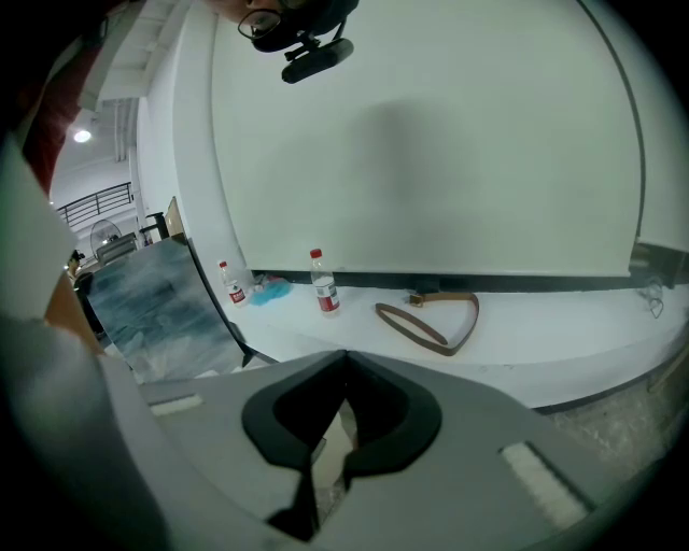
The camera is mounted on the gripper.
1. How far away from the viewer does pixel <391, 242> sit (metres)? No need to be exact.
~0.45 metres.
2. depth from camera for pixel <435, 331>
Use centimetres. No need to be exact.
~35 centimetres.
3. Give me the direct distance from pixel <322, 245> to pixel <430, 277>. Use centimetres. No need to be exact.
~37 centimetres.
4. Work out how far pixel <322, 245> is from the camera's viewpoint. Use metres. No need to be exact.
~0.56 metres.
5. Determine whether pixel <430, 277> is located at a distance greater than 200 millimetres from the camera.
Yes.
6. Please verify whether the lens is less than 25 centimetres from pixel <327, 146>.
No.
